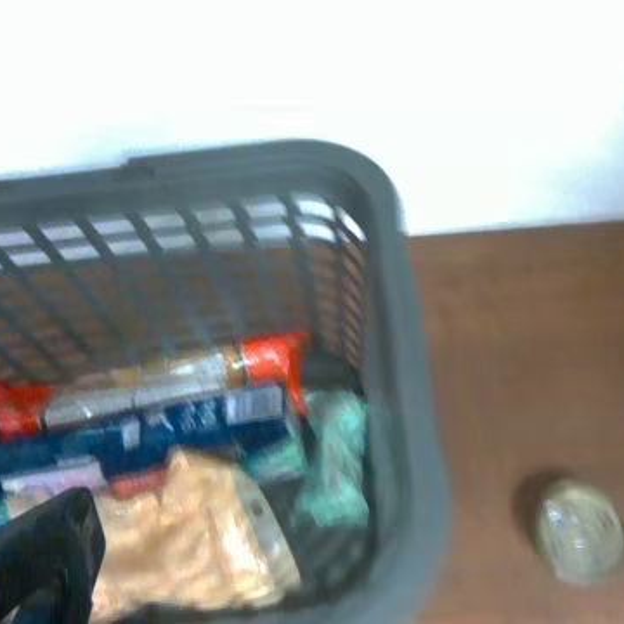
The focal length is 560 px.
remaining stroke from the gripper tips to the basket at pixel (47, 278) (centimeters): 33
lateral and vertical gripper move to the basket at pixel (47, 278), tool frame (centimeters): left 27 / down 8
